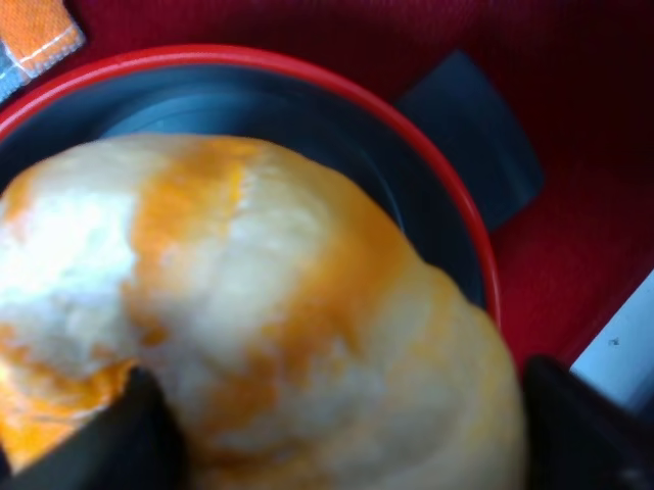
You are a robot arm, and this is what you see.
depth to pixel column 346, row 474 (centimeters): 8.7
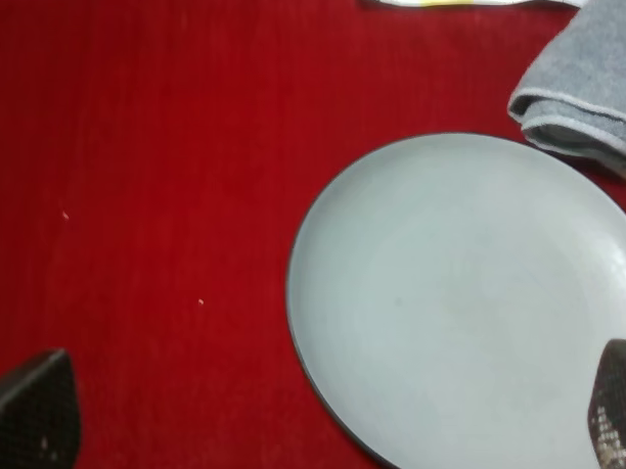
depth to the grey plate @ column 464, row 292 (centimeters): 37.2
